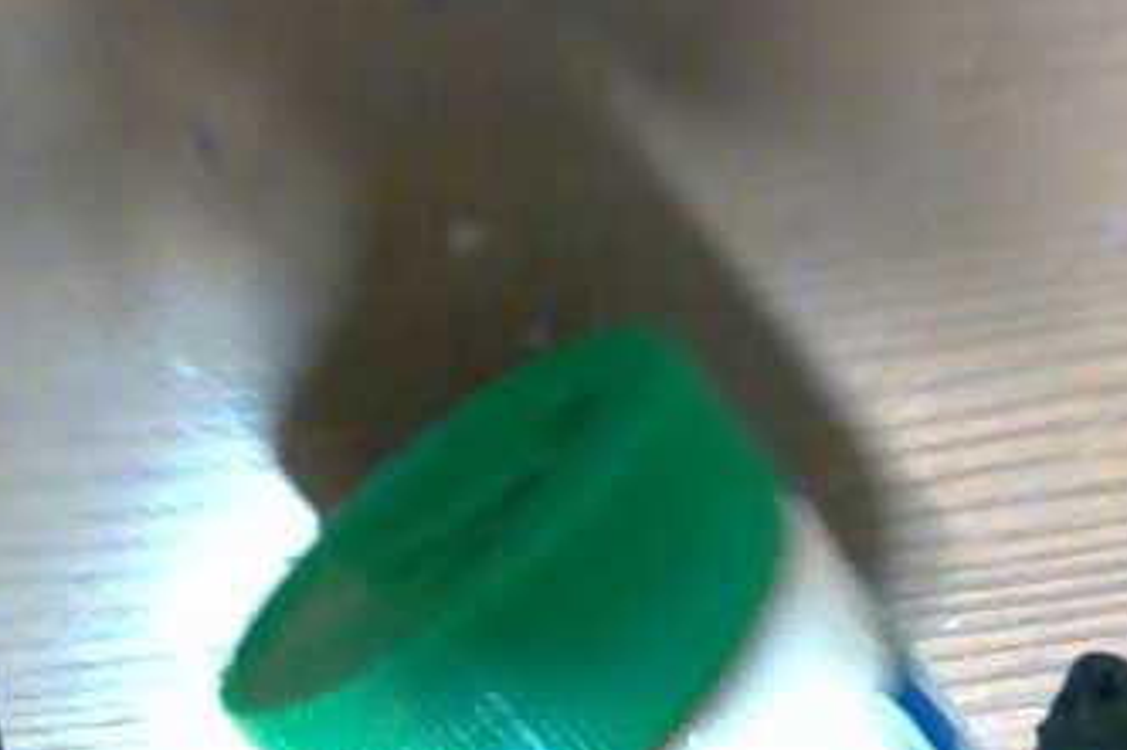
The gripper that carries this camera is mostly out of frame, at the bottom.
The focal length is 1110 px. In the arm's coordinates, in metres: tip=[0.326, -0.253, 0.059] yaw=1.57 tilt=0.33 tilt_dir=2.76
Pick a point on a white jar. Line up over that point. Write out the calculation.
White jar: pixel (582, 697)
Going straight down, the gripper lands at: (490, 682)
Gap right in the image ≈ 0.008 m
Gap up in the image ≈ -0.002 m
Image right, in the arm's axes = (cos(yaw), sin(yaw)) = (cos(1.57), sin(1.57)) = (0.001, 1.000)
Image up, in the arm's axes = (-sin(yaw), cos(yaw)) = (-1.000, 0.001)
Move = gap right × image right + gap up × image up = 0.008 × (0.001, 1.000) + (-0.002) × (-1.000, 0.001) = (0.002, 0.008) m
Goal = tip + move = (0.326, -0.253) + (0.002, 0.008) = (0.328, -0.245) m
Distance to move = √(0.002² + 0.008²) = 0.008 m
Already lined up (within 0.02 m)? 0.008 < 0.02, so yes
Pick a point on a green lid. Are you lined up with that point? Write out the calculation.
Green lid: pixel (497, 632)
Going straight down, the gripper lands at: (490, 682)
Gap right in the image ≈ 0.000 m
Gap up in the image ≈ 0.004 m
Image right, in the arm's axes = (cos(yaw), sin(yaw)) = (cos(1.57), sin(1.57)) = (0.001, 1.000)
Image up, in the arm's axes = (-sin(yaw), cos(yaw)) = (-1.000, 0.001)
Move = gap right × image right + gap up × image up = 0.000 × (0.001, 1.000) + 0.004 × (-1.000, 0.001) = (-0.004, 0.000) m
Goal = tip + move = (0.326, -0.253) + (-0.004, 0.000) = (0.322, -0.253) m
Distance to move = √((-0.004)² + 0.000²) = 0.004 m
Lined up (within 0.02 m)? 0.004 < 0.02, so yes
